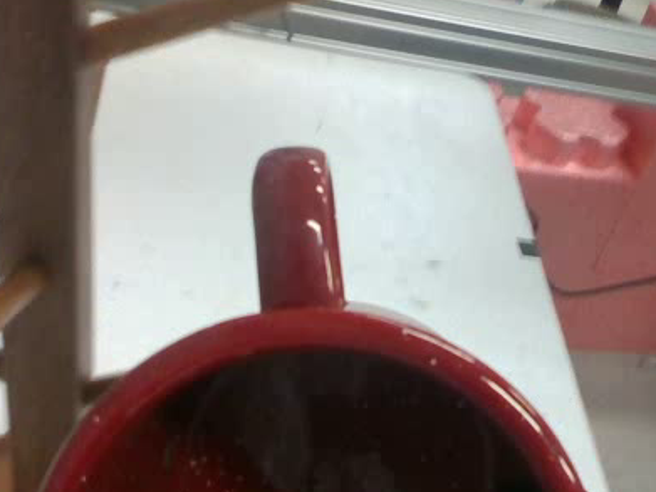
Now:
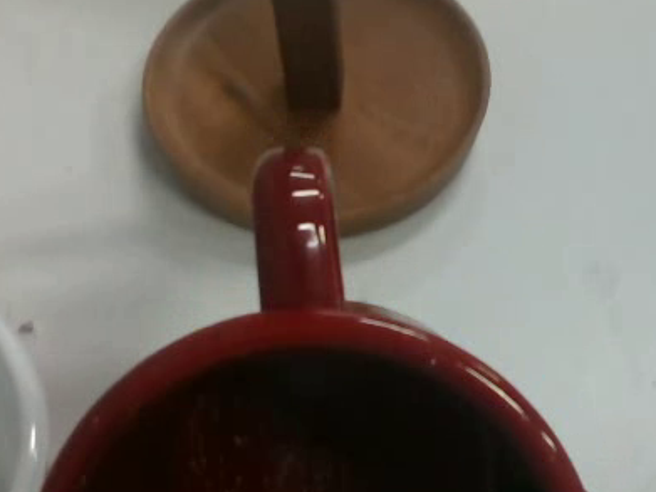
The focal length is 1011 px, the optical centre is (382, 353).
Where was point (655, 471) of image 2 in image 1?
out of view
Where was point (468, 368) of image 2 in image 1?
moved
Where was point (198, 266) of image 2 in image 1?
out of view
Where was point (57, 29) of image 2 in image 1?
out of view
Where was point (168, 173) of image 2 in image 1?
out of view
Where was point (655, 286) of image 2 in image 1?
out of view
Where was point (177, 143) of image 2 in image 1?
out of view
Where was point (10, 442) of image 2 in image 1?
out of view
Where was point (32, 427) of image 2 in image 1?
out of view
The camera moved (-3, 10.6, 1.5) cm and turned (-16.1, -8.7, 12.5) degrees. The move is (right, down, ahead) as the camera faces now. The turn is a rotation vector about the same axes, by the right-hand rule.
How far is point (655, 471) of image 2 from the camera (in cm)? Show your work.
Match in image 1: out of view, so can't triangulate
Estimated depth ~ 36.2 cm
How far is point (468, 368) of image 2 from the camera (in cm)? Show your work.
Match in image 1: it moved, so can't triangulate
Estimated depth ~ 15.4 cm
